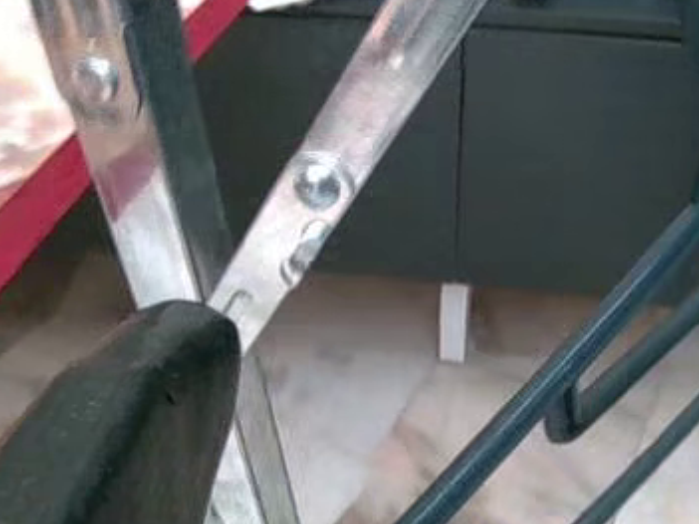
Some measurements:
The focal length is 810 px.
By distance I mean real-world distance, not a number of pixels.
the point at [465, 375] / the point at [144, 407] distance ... 105.5 cm
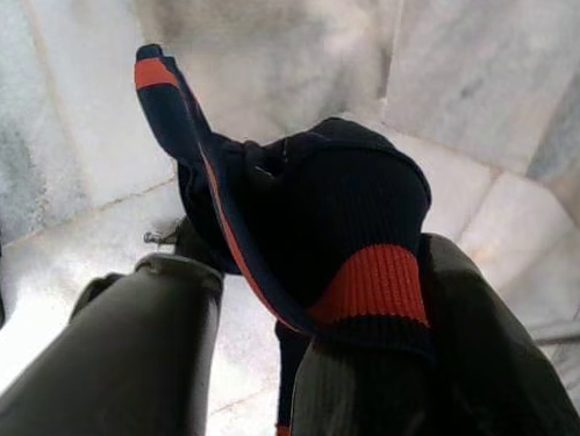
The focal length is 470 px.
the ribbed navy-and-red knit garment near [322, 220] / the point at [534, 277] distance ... 74.0 cm
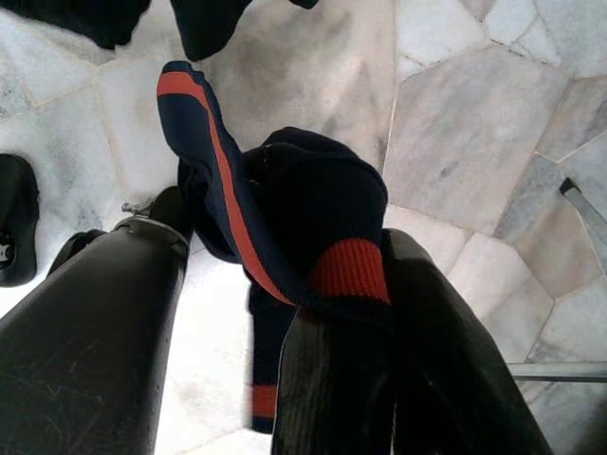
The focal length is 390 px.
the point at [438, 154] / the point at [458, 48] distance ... 18.1 cm
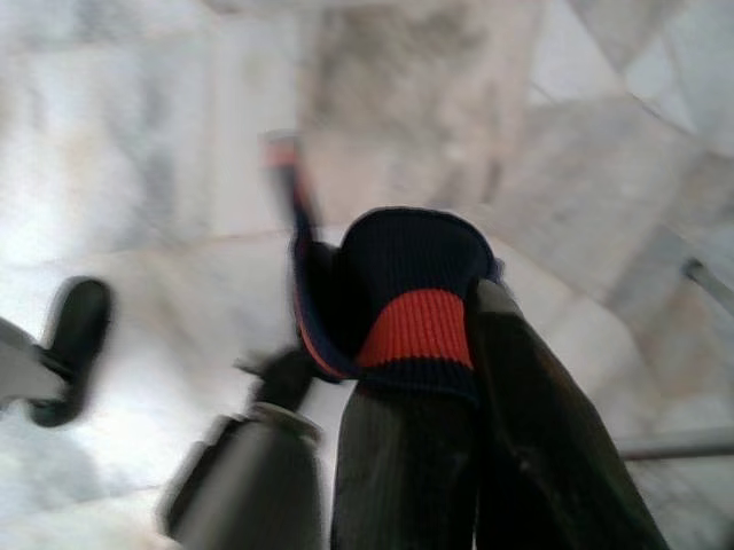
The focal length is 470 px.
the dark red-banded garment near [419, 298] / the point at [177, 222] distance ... 61.2 cm
